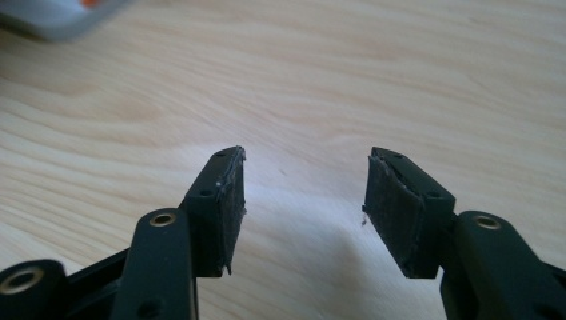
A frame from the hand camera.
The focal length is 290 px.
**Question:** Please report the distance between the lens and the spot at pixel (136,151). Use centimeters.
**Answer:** Depth: 15.2 cm.

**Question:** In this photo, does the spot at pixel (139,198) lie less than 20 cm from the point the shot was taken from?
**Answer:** yes

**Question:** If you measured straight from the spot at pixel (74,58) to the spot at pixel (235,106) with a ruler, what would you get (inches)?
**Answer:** Estimated: 4.9 in.

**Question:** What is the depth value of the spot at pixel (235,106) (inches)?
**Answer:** I'd say 6.6 in.

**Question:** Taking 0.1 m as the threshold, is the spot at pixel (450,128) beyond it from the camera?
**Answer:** yes

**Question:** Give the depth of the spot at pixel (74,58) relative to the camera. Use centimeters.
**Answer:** Approximately 19.5 cm.

